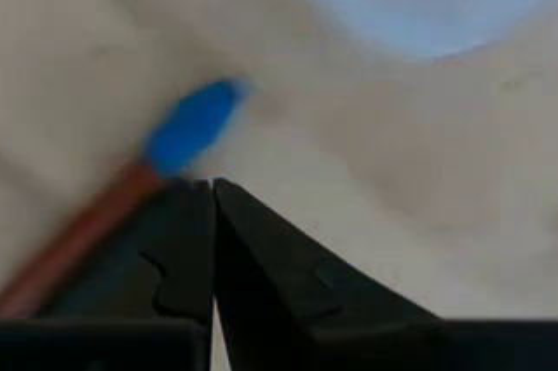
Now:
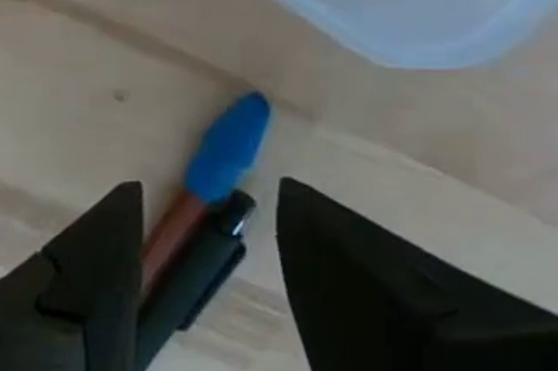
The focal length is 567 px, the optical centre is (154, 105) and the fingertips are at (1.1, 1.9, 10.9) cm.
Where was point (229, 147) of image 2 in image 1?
[193, 127]
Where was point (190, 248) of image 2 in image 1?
[133, 223]
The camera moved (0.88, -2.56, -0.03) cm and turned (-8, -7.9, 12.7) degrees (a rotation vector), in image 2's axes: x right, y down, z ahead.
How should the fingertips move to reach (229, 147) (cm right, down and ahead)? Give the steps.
Match in image 1: (193, 127)
Lens distortion: small
With the camera's turn undone = (193, 127) rotated by (8, 7.9, -12.7) degrees = (268, 30)
Shift in y = 30 - 147 = -117 px
Pixels from centre = 30 - 105 = -75 px
Depth = (focal length * move down - pixels from centre * move ahead) / shift = (567 * (-2.56) - (-75) * (-0.03)) / (-117) = (-1451.52 - 2.25) / (-117) = -1453.77 / (-117) = 12.4 cm
Right of the camera = (x - centre x) * depth / focal length = (229 - 154) * 12.4 / 567 = 1.6 cm
Down from the camera = (y - centre y) * depth / focal length = (147 - 105) * 12.4 / 567 = 0.9 cm
From the fingertips = (right, down, depth) - fingertips = (1.6, 0.9, 12.4) - (1.1, 1.9, 10.9) = (0.5, -1.0, 1.5) cm
Would closing now pinch that exact spot? no
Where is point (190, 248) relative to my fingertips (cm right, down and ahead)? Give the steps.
Match in image 1: (133, 223)
Lens distortion: small
With the camera's turn undone = (133, 223) rotated by (8, 7.9, -12.7) degrees = (228, 136)
Shift in y = 136 - 248 = -112 px
Pixels from centre = 136 - 105 = 31 px
Depth = (focal length * move down - pixels from centre * move ahead) / shift = (567 * (-2.56) - 31 * (-0.03)) / (-112) = (-1451.52 - (-0.93)) / (-112) = -1450.59 / (-112) = 13.0 cm
Right of the camera = (x - centre x) * depth / focal length = (190 - 154) * 13.0 / 567 = 0.8 cm
Down from the camera = (y - centre y) * depth / focal length = (248 - 105) * 13.0 / 567 = 3.3 cm
From the fingertips = (right, down, depth) - fingertips = (0.8, 3.3, 13.0) - (1.1, 1.9, 10.9) = (-0.3, 1.4, 2.1) cm
Would closing now pinch that exact spot? no
